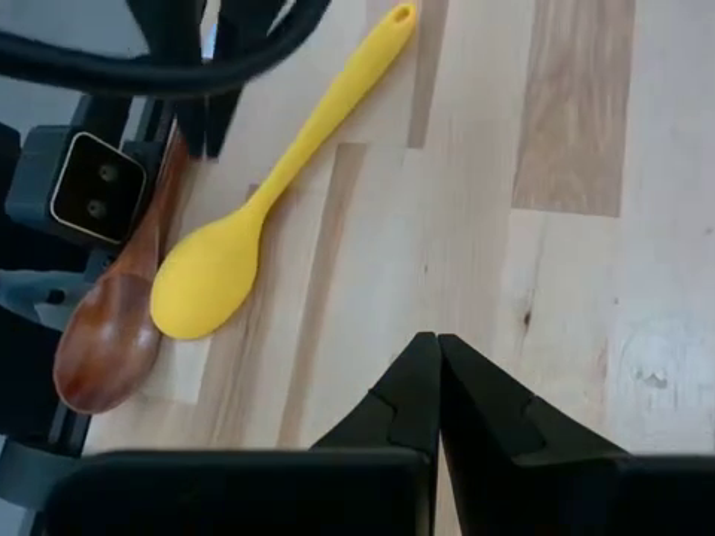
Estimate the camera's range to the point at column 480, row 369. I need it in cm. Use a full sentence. The point at column 480, row 369 is at a depth of 8.2 centimetres.
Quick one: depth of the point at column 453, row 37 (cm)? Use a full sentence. The range from the camera to the point at column 453, row 37 is 24.1 centimetres.
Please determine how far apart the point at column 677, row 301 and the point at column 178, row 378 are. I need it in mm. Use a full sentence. Measured in 3D, the distance from the point at column 677, row 301 to the point at column 178, row 378 is 225 millimetres.
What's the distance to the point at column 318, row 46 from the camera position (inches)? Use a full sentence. In camera coordinates, the point at column 318, row 46 has a depth of 10.3 inches.
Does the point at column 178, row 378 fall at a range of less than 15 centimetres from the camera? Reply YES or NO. NO
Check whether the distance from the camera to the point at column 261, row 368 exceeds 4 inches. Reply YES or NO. YES
